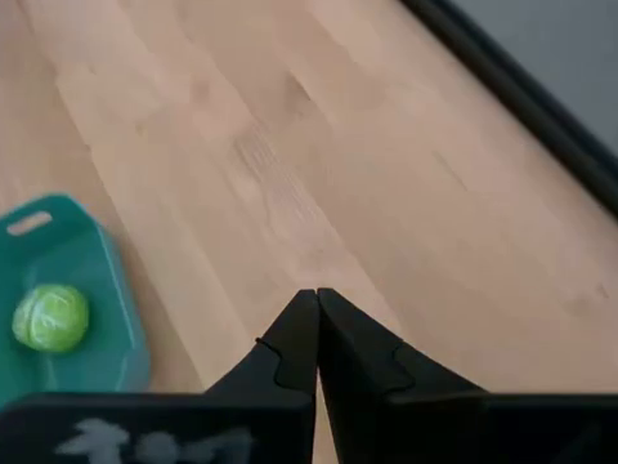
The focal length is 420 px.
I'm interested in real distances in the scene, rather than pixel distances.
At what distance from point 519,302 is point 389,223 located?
10.0cm

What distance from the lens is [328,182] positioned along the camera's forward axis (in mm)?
326

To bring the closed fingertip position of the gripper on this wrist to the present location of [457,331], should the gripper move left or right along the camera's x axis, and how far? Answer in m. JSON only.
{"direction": "right", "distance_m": 0.097}

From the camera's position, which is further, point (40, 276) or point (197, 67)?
point (197, 67)

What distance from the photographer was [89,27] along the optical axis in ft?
1.310

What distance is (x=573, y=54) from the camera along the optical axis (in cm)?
34.8

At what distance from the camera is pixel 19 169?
1.177 feet

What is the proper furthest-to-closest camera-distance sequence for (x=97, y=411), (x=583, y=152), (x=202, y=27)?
(x=202, y=27), (x=583, y=152), (x=97, y=411)

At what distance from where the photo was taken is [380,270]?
11.94 inches

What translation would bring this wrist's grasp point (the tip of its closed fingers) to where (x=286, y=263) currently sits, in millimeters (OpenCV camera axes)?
(-18, 5, 201)

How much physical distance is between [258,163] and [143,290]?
136mm

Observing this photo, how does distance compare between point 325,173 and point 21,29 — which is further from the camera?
point 21,29

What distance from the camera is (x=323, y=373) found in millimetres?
91

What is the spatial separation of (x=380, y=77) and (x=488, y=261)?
168 mm

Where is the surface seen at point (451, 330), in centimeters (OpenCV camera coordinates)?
(9.4, 6.6, 28.7)

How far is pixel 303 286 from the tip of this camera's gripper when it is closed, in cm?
19.7

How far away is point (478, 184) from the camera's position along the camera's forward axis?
12.38 inches

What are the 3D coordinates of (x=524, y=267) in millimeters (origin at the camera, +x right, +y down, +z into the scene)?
(145, 24, 295)

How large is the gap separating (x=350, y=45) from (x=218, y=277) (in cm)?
22.5

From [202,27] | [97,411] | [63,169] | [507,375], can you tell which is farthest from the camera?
[202,27]

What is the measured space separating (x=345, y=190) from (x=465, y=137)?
0.099m

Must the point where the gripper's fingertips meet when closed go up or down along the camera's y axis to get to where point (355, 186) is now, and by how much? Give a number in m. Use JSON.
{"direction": "up", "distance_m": 0.054}

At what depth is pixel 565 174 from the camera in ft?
1.019

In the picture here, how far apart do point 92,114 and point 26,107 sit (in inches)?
2.92

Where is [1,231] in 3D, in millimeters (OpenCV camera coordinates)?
(-225, -1, 286)

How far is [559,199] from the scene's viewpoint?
0.306 m

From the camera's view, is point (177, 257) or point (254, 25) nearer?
point (177, 257)
